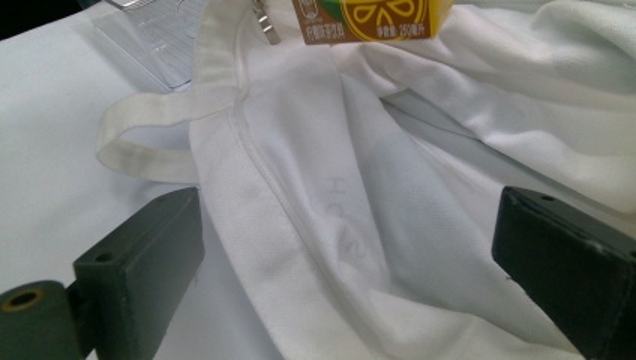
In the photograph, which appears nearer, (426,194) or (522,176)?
(426,194)

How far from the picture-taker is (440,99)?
191 mm

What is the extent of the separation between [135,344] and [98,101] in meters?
0.315

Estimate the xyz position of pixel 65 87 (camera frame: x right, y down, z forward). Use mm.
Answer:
(-254, -92, 325)

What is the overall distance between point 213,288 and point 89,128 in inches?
8.01

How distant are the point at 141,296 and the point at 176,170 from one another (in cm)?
17.6

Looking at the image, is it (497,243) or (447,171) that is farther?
(447,171)

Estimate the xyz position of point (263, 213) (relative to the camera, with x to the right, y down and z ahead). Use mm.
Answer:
(-19, 12, 117)

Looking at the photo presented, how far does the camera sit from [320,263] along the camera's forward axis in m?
0.107

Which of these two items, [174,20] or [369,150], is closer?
[369,150]

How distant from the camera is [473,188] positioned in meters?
0.182

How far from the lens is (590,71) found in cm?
14.1

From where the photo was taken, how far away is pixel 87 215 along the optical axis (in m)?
0.219

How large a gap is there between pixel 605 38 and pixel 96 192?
0.985 feet

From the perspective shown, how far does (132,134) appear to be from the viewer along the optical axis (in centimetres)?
26.3

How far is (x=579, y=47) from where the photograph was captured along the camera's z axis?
0.143 metres

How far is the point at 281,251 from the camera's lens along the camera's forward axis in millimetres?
108

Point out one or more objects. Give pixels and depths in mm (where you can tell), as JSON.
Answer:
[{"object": "bin", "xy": [150, 23], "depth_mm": 298}, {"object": "bag cloth", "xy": [419, 150]}]
